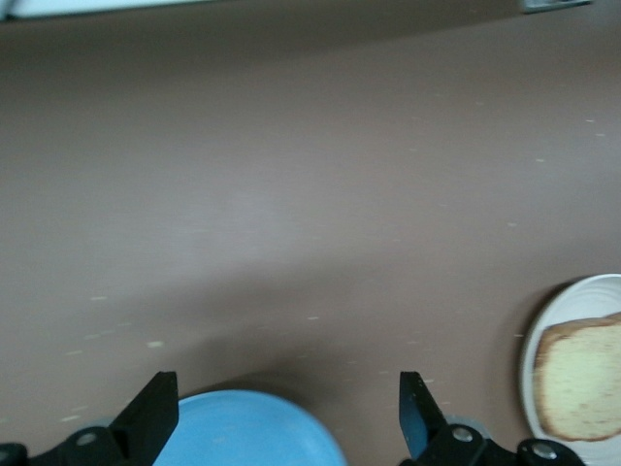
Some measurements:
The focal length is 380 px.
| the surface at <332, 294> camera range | 33 centimetres. |
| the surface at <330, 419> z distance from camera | 33 centimetres. |
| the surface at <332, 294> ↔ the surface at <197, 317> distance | 12 centimetres. |
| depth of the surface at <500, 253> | 37 centimetres. |
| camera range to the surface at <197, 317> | 31 centimetres. |
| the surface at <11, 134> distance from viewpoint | 29 centimetres. |
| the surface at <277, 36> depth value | 33 centimetres. |
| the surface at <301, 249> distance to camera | 33 centimetres. |
